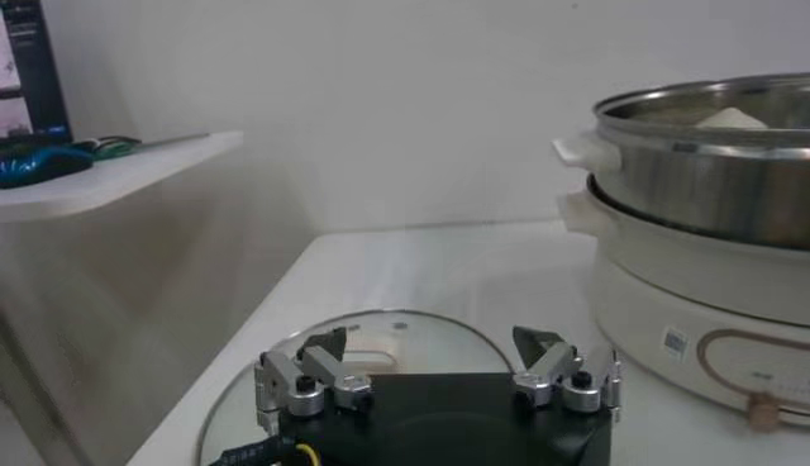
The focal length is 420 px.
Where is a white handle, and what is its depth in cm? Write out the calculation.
Position in the image: (584, 151)
Edges: (556, 151), (619, 151)
Size in the image = 619 - 556 = 63 px
Physical size: about 5.1 cm
Depth = focal length * physical size / size in the image = 420 * 5.1 / 63 = 34.0 cm
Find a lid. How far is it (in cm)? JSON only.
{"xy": [411, 353], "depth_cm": 42.9}
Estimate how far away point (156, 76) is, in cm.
70.5
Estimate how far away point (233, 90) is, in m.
0.698
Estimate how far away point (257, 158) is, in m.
0.740
